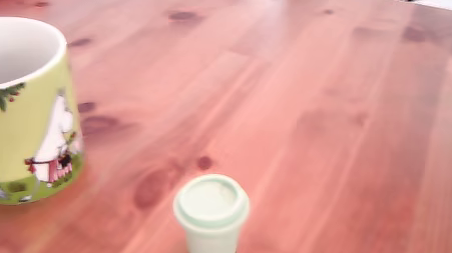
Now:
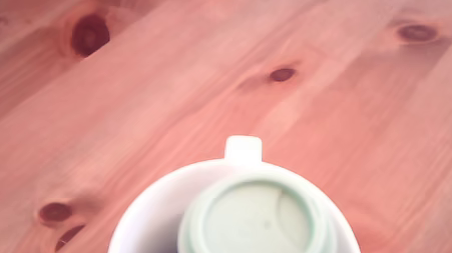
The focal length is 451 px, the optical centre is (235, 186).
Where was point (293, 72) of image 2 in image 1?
[89, 40]
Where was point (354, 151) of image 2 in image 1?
[130, 73]
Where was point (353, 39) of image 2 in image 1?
[135, 22]
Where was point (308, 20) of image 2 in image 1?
[103, 15]
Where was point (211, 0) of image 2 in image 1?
[29, 12]
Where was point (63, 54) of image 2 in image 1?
out of view
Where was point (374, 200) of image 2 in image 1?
[142, 94]
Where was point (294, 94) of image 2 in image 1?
[88, 51]
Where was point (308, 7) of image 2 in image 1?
[103, 9]
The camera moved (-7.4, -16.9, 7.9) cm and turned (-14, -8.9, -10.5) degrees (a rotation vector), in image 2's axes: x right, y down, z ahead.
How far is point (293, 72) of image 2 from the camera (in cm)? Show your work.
Same point in image 1: (89, 40)
Lens distortion: small
Corrected for the turn = (89, 40) rotated by (14, 8.9, 10.5) degrees = (192, -108)
Shift in y = -108 - 72 = -180 px
Pixels from centre = -108 - 186 = -294 px
Depth = (focal length × move down - pixels from centre × move ahead) / shift = (451 × (-16.9) - (-294) × 7.9) / (-180) = (-7621.9 - (-2322.6)) / (-180) = -5299.3 / (-180) = 29.4 cm
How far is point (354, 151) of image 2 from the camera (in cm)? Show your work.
Same point in image 1: (130, 73)
Lens distortion: small
Corrected for the turn = (130, 73) rotated by (14, 8.9, 10.5) degrees = (229, -63)
Shift in y = -63 - 151 = -214 px
Pixels from centre = -63 - 186 = -249 px
Depth = (focal length × move down - pixels from centre × move ahead) / shift = (451 × (-16.9) - (-249) × 7.9) / (-214) = (-7621.9 - (-1967.1)) / (-214) = -5654.8 / (-214) = 26.4 cm
